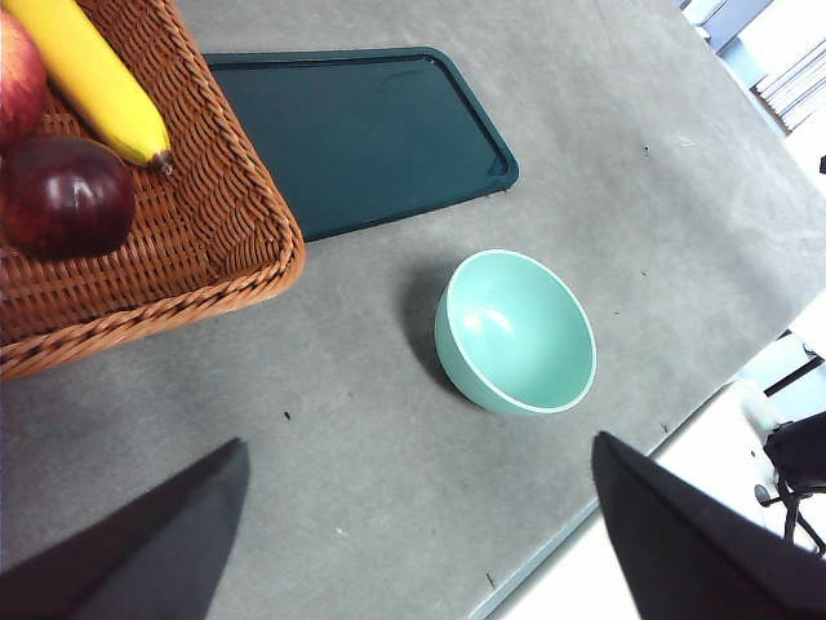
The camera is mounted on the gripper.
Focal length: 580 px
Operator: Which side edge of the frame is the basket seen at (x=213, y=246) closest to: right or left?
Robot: left
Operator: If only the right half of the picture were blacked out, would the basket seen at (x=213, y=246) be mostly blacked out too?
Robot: no
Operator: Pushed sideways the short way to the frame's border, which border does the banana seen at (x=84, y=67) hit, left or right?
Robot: left
